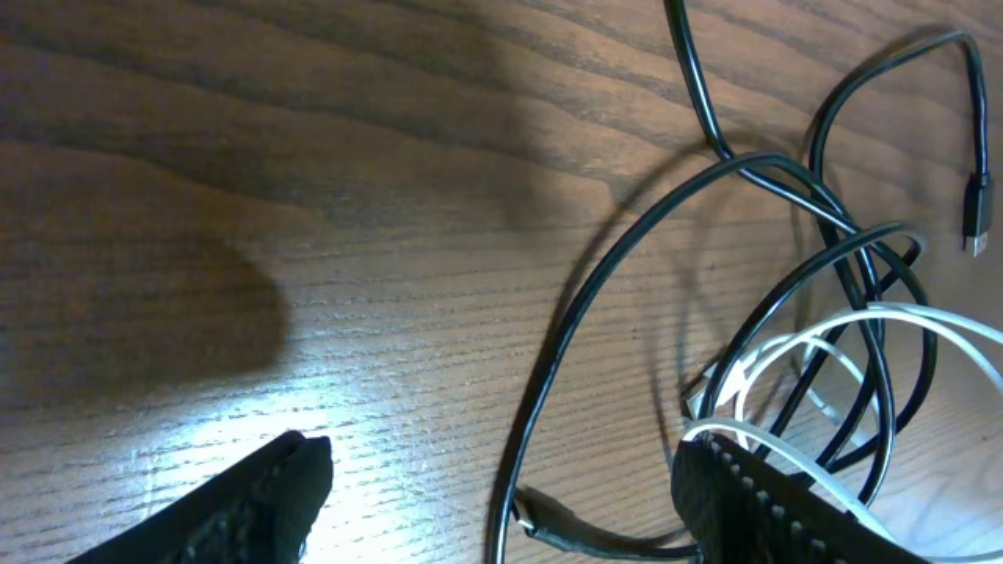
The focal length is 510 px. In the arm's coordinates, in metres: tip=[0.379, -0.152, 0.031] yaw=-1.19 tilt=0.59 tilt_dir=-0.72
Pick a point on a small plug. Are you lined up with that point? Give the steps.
Small plug: pixel (977, 221)
Where the gripper would land: (420, 388)
Offset right in the image ≈ 0.309 m
Offset up in the image ≈ 0.032 m
Image right, in the arm's axes = (cos(yaw), sin(yaw)) = (cos(-1.19), sin(-1.19)) = (0.372, -0.928)
Image up, in the arm's axes = (-sin(yaw), cos(yaw)) = (0.928, 0.372)
Move = offset right * image right + offset up * image up = 0.309 * (0.372, -0.928) + 0.032 * (0.928, 0.372) = (0.145, -0.275) m
Target = tip + move = (0.379, -0.152) + (0.145, -0.275) = (0.524, -0.427) m
Distance to move = sqrt(0.145^2 + (-0.275)^2) = 0.311 m
Lined up (within 0.02 m)? 0.311 >= 0.02, so no
